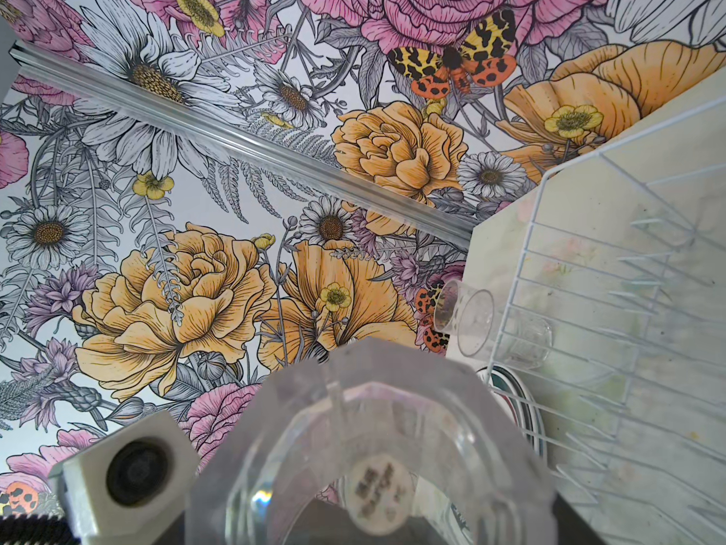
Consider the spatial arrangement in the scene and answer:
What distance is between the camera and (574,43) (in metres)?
0.343

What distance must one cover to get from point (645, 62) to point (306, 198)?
0.577 m

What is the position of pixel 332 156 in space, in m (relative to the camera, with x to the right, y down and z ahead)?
(-0.062, -0.220, 0.691)

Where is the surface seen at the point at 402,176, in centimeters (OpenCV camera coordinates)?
(8.1, -18.1, 67.6)

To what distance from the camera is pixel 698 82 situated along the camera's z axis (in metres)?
0.334

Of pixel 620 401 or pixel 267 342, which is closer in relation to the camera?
pixel 620 401

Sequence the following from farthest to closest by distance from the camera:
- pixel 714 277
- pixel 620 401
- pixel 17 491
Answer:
1. pixel 17 491
2. pixel 620 401
3. pixel 714 277

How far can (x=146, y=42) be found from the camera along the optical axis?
0.562 meters

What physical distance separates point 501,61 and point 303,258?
0.478 m

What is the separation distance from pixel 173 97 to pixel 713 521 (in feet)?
2.963

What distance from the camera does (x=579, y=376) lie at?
33.4 cm

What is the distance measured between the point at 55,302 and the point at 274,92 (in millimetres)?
526

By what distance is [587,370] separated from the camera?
327mm

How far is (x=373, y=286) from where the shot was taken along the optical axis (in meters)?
0.727

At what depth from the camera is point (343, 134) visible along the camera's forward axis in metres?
0.614

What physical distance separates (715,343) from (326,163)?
2.133 ft

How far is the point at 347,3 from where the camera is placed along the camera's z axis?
0.390 m

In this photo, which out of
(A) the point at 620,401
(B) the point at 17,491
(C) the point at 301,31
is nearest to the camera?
(A) the point at 620,401

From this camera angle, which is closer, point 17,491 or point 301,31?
point 301,31

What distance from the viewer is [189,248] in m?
0.673

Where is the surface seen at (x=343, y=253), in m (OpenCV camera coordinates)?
(-0.042, -0.036, 0.728)

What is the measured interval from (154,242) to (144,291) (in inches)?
3.54
